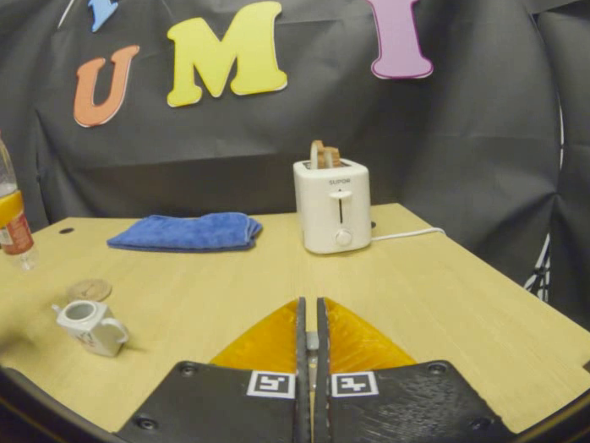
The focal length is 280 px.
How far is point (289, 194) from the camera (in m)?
0.772
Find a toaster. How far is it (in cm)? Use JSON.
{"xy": [333, 205], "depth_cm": 48.3}
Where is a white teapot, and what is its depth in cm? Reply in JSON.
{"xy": [91, 325], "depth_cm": 18.5}
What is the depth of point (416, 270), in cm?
41.0
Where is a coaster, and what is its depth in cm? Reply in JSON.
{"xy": [90, 289], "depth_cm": 34.7}
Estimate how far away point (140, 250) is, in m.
0.547
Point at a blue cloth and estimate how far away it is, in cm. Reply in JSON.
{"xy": [186, 232], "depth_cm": 60.5}
